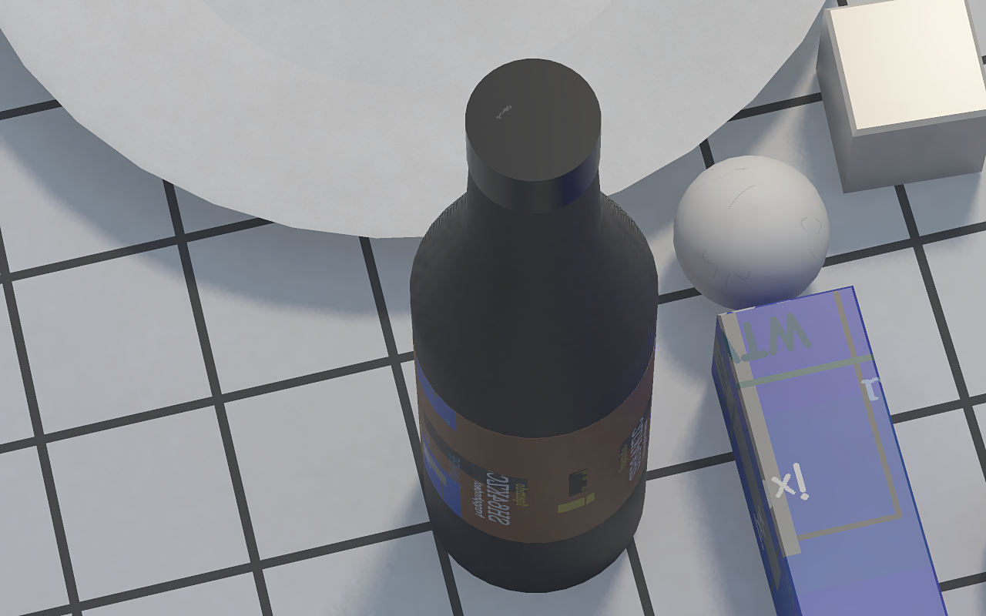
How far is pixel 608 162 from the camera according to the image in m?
1.112

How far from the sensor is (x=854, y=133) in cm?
109.4

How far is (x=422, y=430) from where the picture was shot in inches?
40.66

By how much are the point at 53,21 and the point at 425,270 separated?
217 millimetres

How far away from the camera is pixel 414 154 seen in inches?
44.20

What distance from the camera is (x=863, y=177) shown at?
44.12 inches

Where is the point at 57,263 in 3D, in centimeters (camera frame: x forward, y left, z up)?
(112.4, 12.2, 1.2)

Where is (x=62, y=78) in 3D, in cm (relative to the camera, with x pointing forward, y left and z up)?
(112.2, 12.0, 6.4)

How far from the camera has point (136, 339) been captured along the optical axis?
1.115 m

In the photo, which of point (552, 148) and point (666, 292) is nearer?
point (552, 148)

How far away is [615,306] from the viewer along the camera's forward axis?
3.106 ft

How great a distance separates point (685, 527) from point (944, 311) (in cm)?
9.6

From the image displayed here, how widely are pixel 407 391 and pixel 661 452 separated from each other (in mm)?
72

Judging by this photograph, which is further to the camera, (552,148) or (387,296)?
(387,296)

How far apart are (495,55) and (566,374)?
0.212m

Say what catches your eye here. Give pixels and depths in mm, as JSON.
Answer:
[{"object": "cube", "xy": [903, 92], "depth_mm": 1098}]

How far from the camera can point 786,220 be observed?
1.083 m

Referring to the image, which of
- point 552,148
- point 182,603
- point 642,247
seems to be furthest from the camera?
point 182,603
